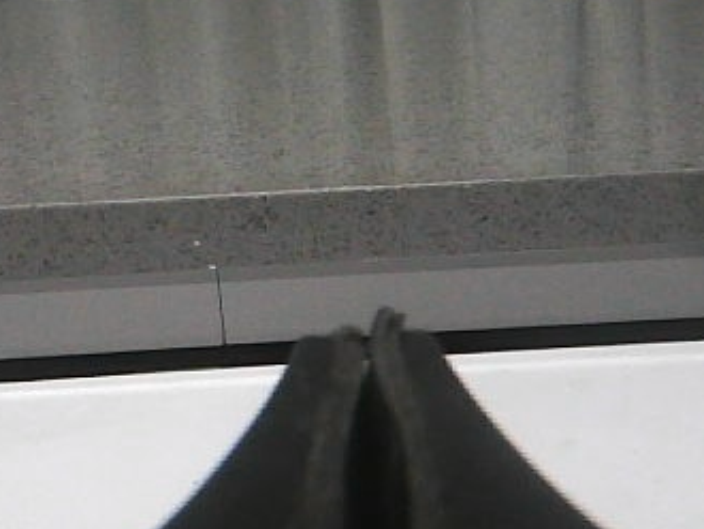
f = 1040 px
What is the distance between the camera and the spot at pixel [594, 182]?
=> Approx. 20.1 inches.
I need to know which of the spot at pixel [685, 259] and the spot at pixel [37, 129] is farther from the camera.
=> The spot at pixel [37, 129].
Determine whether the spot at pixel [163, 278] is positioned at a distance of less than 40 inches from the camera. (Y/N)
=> Y.
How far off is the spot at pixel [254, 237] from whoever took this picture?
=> Approx. 20.5 inches.
